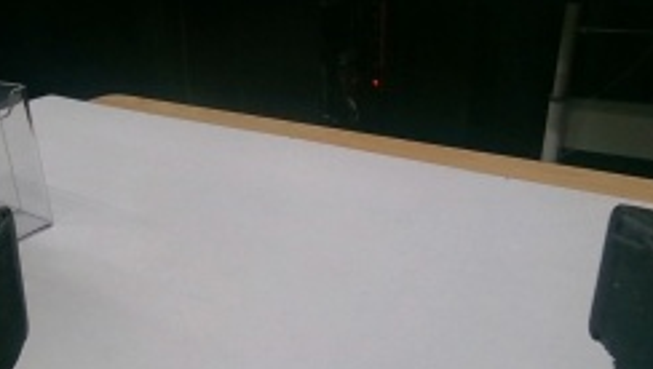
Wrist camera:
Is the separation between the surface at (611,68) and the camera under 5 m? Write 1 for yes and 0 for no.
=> 1
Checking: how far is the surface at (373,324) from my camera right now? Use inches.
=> approximately 11.8 in
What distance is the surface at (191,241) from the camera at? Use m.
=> approximately 0.376 m
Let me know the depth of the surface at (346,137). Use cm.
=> approximately 62.4 cm
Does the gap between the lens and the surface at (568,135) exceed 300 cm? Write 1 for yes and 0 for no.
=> 0
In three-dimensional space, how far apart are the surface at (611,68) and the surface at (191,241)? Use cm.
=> approximately 181.6 cm
